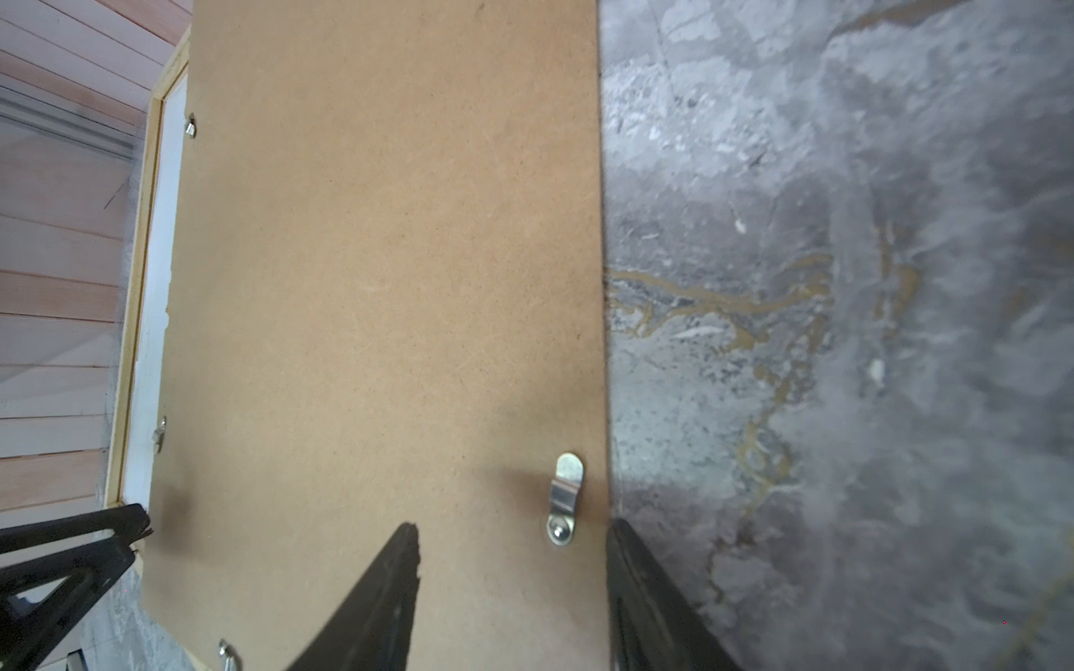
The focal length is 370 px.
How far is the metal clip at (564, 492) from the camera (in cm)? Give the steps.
Physical span ≈ 2.4 cm
Edge pixels: (555, 544), (572, 453)
Span in pixels = √((572 − 555)² + (544 − 453)²) = 93 px
Depth = focal length × physical span / span in pixels = 370 × 2.4 / 93 = 9.5 cm
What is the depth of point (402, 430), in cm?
13.6
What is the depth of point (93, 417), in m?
0.582
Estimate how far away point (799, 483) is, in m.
0.075
